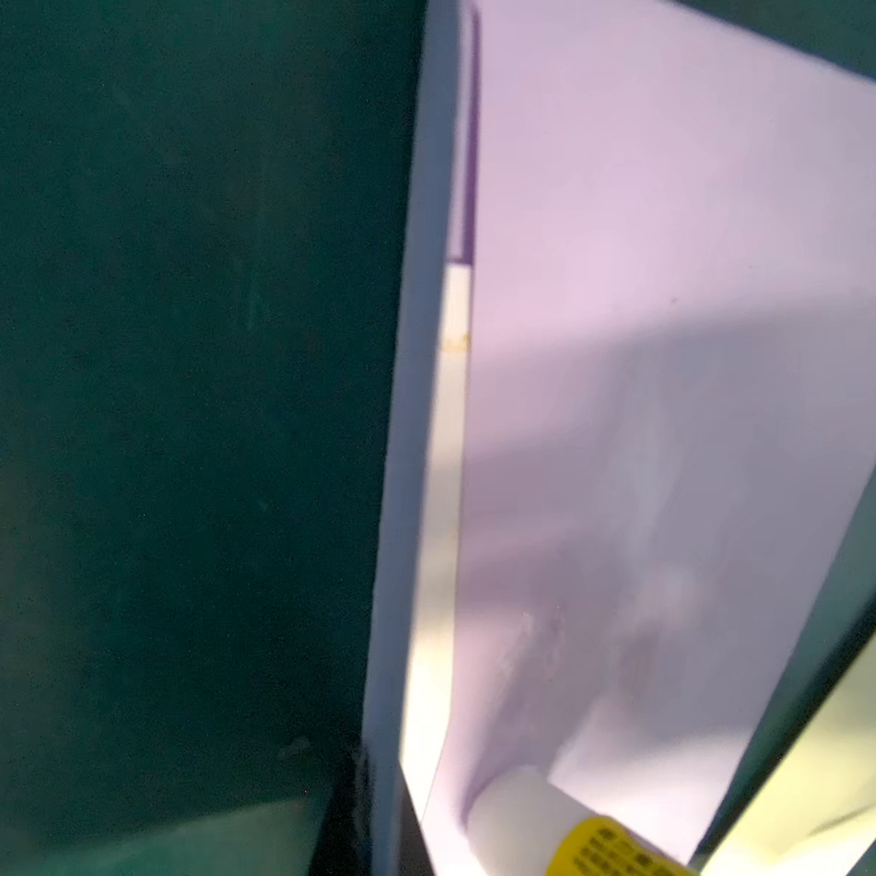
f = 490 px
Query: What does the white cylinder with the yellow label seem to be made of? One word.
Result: Plastic
Query: How far is the spot seen at column 702, row 304 beyond where the jaws currently end, along the gripper axis?
Result: 0.8 in
Query: Relative to the gripper, is the spot seen at column 702, row 304 on the left? Yes or no?
Result: No
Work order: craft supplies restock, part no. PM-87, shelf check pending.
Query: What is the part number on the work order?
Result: The part number is PM-87.
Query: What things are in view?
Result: A pale purple sheet, a white cylinder with a yellow label, a pale yellow item and a dark green surface.
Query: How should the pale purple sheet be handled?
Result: Hold it gently by an edge so it doesn't crease or tear.
